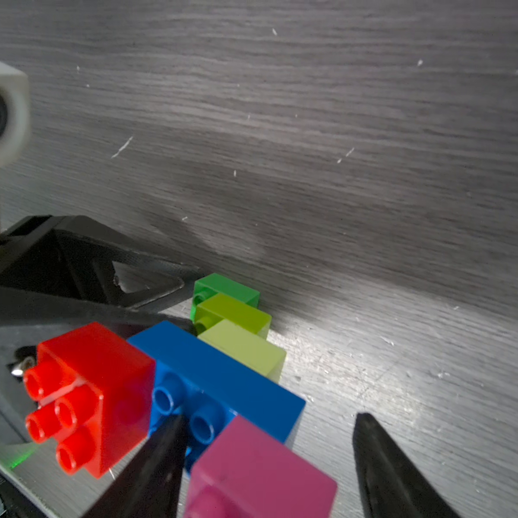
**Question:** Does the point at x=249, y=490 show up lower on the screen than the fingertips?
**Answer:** Yes.

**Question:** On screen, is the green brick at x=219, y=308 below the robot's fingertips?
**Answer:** No.

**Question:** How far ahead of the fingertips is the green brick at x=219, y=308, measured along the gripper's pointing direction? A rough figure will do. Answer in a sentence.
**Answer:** Depth-wise, along the approach, the green brick at x=219, y=308 lies in front of the fingers by 5 centimetres.

